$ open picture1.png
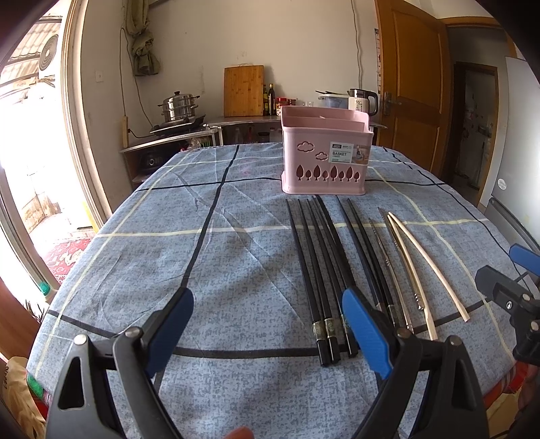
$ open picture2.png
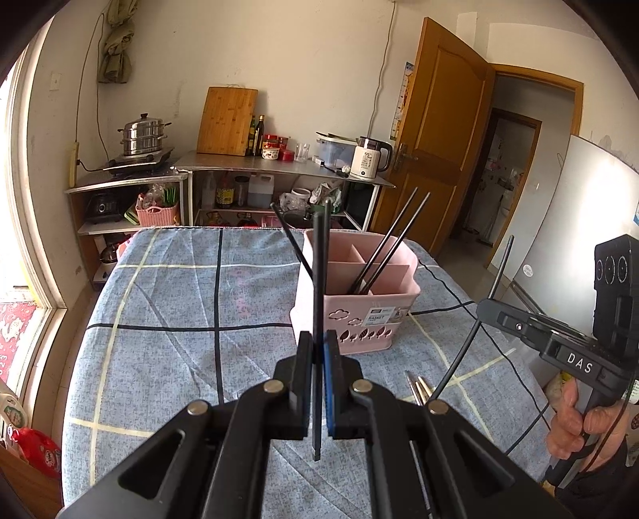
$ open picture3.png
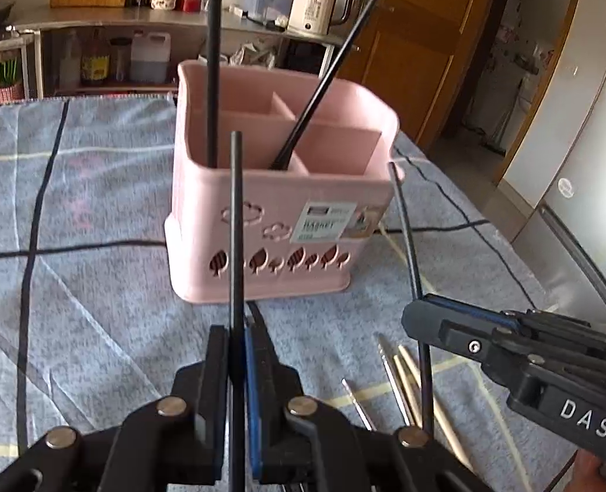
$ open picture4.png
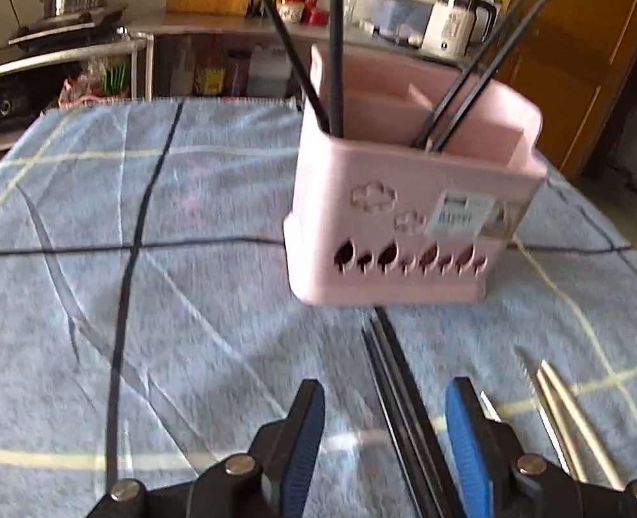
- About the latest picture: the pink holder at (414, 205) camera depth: 8.4 inches.
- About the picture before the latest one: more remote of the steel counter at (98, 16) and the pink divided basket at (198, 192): The steel counter.
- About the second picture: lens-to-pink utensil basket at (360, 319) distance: 11.8 inches.
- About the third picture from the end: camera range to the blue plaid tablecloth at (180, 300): 13.4 inches.
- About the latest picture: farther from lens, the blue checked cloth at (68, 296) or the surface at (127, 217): The surface at (127, 217).
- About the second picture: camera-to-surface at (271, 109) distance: 49.8 inches.
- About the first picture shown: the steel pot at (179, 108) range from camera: 44.9 inches.
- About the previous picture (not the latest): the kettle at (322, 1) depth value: 40.4 inches.
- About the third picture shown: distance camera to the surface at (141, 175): 12.6 inches.
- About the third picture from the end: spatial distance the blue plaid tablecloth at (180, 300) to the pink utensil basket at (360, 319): 10.7 inches.
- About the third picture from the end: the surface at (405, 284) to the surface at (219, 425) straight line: 12.4 inches.
